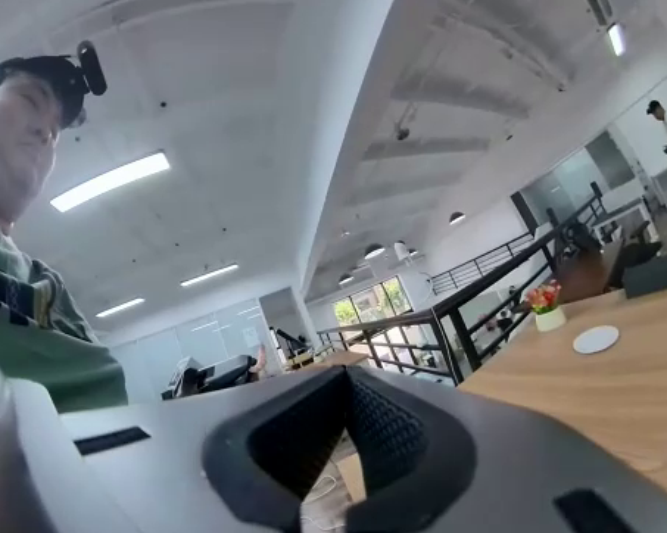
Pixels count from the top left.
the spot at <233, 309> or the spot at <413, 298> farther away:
spot at <413, 298>
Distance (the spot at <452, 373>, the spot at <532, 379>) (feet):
2
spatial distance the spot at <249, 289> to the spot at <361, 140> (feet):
16
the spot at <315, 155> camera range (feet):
6
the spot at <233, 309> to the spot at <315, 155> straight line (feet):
15
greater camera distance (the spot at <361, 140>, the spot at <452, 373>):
spot at <361, 140>
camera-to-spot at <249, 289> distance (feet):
18
